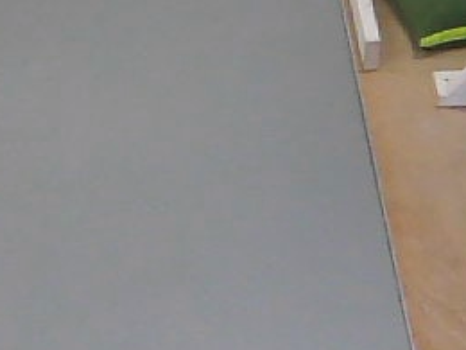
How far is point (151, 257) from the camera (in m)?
1.631
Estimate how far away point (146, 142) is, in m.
1.828
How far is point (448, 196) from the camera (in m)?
1.688
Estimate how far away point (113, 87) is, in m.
1.944
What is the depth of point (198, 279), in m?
1.604
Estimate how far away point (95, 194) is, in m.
1.727
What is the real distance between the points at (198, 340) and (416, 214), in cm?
48.0
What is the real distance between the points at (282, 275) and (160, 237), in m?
0.244
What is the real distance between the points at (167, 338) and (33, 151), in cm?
53.8
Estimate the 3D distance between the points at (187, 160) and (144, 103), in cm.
19.3
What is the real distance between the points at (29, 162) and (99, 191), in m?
0.170
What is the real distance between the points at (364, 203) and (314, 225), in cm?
11.3
